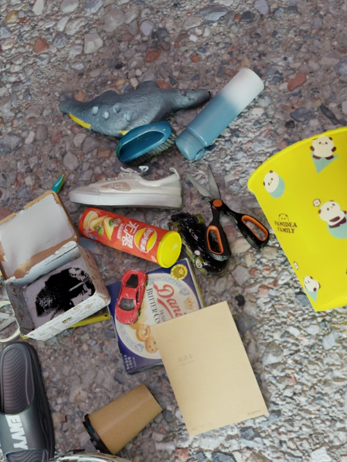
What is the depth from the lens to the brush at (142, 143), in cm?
123.7
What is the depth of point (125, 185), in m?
1.18
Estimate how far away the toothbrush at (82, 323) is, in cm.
119.1
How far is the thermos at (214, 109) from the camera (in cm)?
123.2
